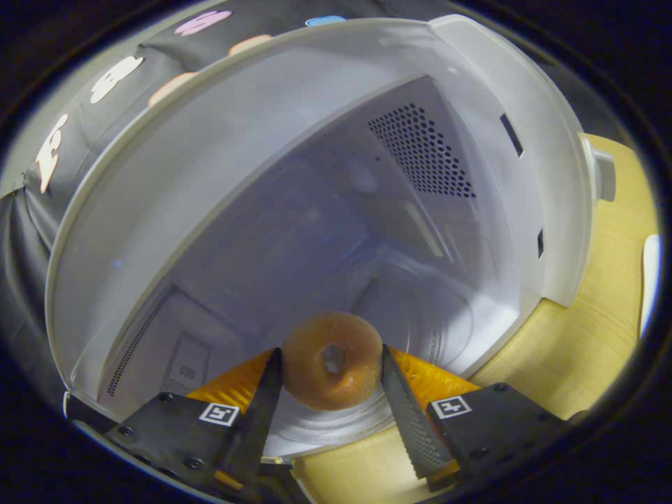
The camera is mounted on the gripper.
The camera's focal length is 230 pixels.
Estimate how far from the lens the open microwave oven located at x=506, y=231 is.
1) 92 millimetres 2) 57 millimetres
1)
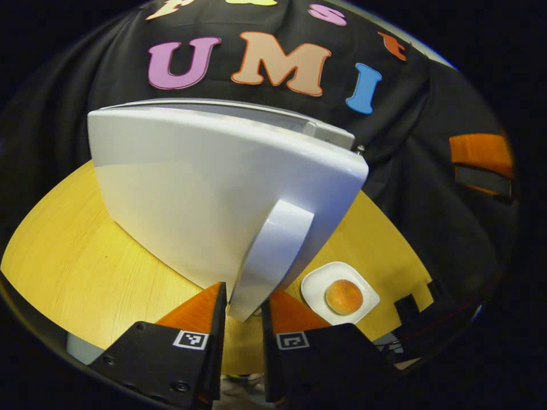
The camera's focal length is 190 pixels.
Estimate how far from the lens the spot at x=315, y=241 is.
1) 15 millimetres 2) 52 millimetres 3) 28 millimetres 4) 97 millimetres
4)
